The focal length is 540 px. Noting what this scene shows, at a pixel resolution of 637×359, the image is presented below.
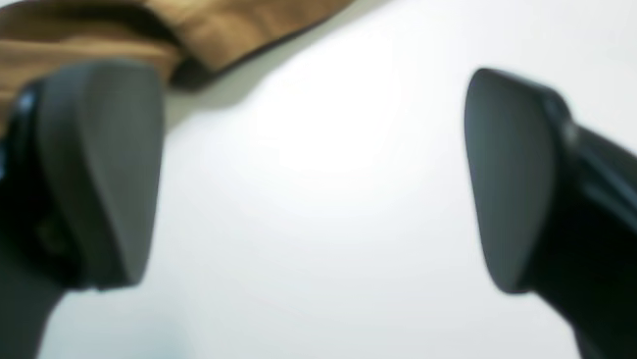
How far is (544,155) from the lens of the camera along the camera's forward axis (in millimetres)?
76

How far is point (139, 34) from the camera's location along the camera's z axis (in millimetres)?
261

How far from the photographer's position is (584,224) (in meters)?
0.073

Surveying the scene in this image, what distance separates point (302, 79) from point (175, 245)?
4.16 inches

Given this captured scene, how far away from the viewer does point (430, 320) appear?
22.6 centimetres

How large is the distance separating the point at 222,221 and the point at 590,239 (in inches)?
7.90

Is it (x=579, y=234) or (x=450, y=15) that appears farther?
(x=450, y=15)

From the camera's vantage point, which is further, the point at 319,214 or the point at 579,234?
the point at 319,214

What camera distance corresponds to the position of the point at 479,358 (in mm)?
218

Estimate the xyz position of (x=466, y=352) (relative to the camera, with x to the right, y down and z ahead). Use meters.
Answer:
(0.059, 0.068, 0.219)

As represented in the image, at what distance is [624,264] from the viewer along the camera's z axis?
6.8 cm

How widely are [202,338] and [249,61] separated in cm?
14.4

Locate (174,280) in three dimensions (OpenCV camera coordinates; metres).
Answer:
(-0.066, 0.045, 0.248)

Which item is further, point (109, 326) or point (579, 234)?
point (109, 326)

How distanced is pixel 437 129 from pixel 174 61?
0.135 meters

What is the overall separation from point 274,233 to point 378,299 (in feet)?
0.181

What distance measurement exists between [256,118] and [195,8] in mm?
62

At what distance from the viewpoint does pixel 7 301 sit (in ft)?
0.238

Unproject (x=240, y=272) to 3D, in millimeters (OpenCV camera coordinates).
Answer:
(-35, 41, 246)

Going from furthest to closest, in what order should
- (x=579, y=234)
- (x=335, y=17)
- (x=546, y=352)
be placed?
(x=335, y=17)
(x=546, y=352)
(x=579, y=234)

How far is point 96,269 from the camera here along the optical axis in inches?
3.25

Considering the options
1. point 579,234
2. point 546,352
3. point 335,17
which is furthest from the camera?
point 335,17

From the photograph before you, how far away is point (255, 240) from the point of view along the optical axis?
0.250 meters
